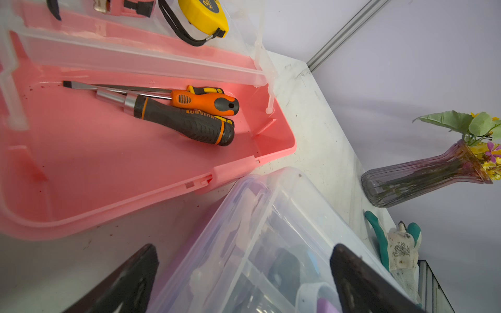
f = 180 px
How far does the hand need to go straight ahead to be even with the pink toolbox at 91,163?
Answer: 0.076 m
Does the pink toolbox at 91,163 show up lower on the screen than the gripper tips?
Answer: No
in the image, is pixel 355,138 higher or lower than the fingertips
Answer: Higher
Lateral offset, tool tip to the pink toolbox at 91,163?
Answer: Left: 0.142 m
